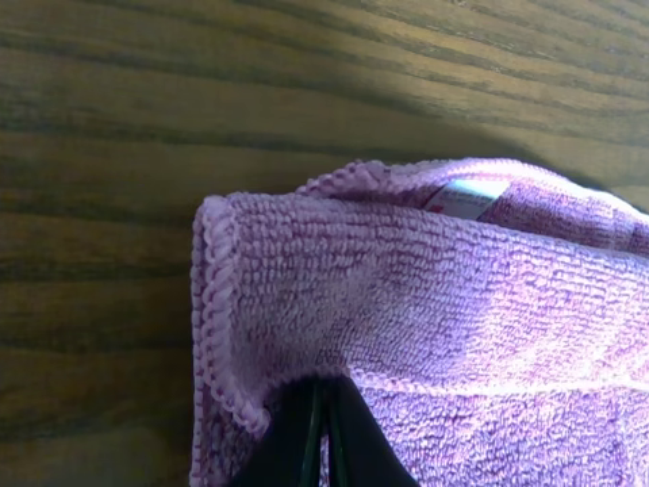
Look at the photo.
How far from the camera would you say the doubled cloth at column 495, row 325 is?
109 millimeters
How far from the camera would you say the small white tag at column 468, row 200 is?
110 millimeters
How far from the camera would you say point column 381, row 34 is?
98 millimeters
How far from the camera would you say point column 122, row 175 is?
74 millimeters
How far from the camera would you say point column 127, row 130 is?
74 millimeters
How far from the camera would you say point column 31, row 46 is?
65 millimeters
